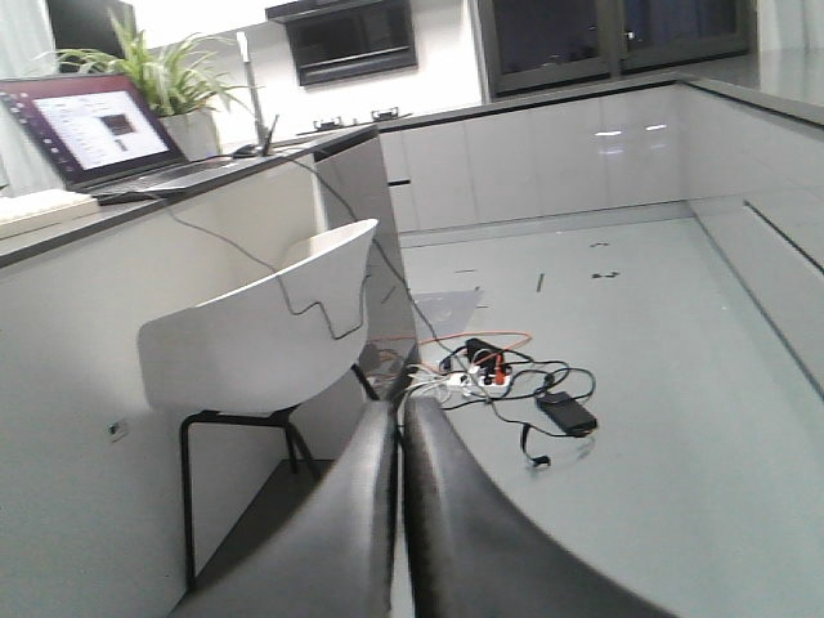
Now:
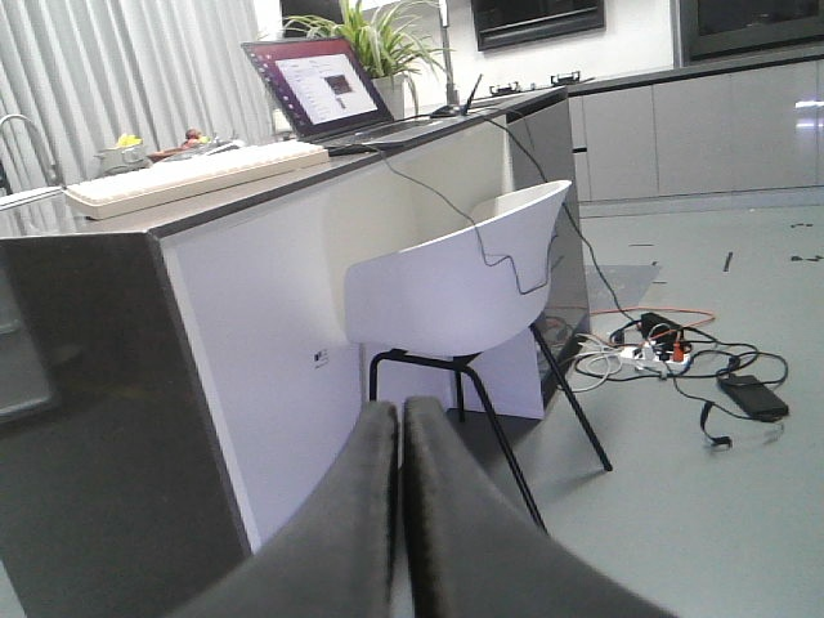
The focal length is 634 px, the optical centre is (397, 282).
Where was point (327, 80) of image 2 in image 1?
[103, 120]
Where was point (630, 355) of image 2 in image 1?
[457, 383]
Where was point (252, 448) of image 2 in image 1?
[31, 550]
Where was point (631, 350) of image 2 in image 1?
[458, 377]
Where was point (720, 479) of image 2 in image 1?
[541, 500]
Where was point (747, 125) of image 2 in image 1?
[548, 156]
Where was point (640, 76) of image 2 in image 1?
[453, 112]
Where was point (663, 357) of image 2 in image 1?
[487, 381]
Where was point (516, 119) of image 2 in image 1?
[324, 157]
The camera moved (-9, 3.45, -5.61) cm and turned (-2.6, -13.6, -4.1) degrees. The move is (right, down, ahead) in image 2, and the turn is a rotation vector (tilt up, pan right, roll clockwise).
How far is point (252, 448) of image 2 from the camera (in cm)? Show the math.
Same point in image 1: (31, 550)
Lens distortion: small
With the camera's turn undone = (31, 550) rotated by (2.6, 13.6, 4.1) degrees = (200, 474)
Shift in x = 200 − 252 = -52 px
Pixels from centre = 200 − 397 = -197 px
Depth = (focal length × move right − pixels from centre × move ahead) ÷ shift = (634 × (-9) − (-197) × (-5.61)) ÷ (-52) = (-5706 − 1105.17) ÷ (-52) = -6811.17 ÷ (-52) = 131.0 cm
